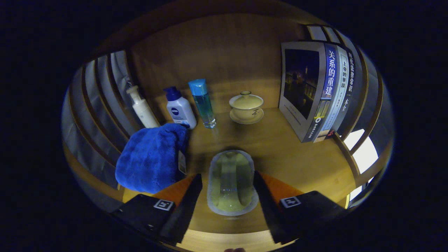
Q: Is point (284,195) more than 0.2 meters from where the picture was taken? Answer in JSON.
A: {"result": false}
Q: Next, the distance between point (272,204) and the countertop near (297,154). In metres, please. Answer in JSON.
A: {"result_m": 0.190}
Q: Check: the countertop near (297,154) nearer than 0.1 meters to camera? Answer in JSON.
A: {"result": false}
Q: Where along the depth axis is point (272,204), counting from the camera? In metres, please. Answer in JSON.
A: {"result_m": 0.073}
Q: Need the farther of point (260,151) and point (282,169) from the camera. Answer in JSON.
A: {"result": "point (260,151)"}
